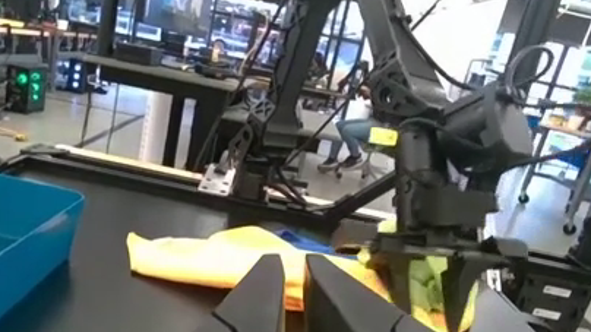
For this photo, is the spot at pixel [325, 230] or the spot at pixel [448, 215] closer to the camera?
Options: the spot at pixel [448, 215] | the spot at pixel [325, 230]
the spot at pixel [448, 215]
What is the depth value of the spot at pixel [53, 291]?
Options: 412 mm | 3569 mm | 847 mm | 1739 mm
412 mm
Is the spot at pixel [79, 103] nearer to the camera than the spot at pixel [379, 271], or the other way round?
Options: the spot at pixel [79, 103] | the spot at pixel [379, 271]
the spot at pixel [379, 271]
